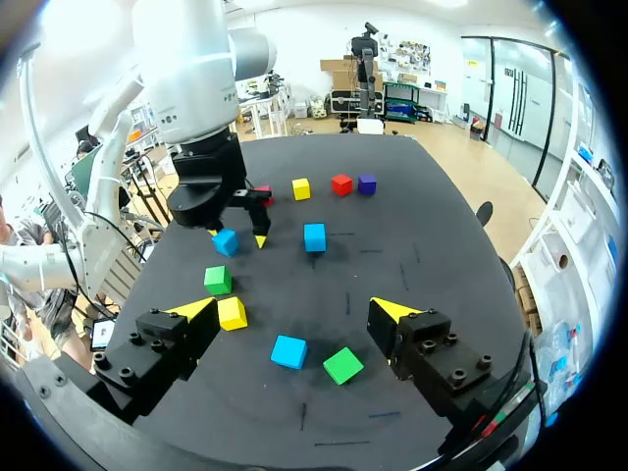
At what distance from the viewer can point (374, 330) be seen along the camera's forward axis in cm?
9.5

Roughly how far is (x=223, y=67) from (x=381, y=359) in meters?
0.348

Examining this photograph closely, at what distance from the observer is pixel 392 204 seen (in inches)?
14.84

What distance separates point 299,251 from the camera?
0.319 metres

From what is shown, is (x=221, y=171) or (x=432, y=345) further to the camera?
(x=221, y=171)

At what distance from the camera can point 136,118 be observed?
291.9cm

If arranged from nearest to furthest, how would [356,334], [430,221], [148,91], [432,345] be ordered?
[432,345]
[148,91]
[356,334]
[430,221]

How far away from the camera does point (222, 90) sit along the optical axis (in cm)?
15.6

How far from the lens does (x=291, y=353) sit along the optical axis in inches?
7.21

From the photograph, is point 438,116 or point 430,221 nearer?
point 430,221

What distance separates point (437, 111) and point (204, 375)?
205.67 inches

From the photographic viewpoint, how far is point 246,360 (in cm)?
20.4

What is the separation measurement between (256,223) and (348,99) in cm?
367.8

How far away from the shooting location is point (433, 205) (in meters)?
0.362

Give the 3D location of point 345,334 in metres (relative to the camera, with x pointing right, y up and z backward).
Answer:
(0.055, -0.126, -0.219)

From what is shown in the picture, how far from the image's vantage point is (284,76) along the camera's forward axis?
3352mm

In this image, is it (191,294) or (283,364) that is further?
(191,294)

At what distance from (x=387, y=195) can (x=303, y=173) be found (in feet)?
0.679

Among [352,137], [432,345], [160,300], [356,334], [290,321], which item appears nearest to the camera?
[432,345]

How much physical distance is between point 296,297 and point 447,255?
0.820 ft

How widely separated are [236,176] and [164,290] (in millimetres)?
230

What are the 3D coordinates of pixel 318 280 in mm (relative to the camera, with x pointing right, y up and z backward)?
(26, -72, -280)

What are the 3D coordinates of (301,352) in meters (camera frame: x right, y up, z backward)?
(0.002, -0.127, -0.183)
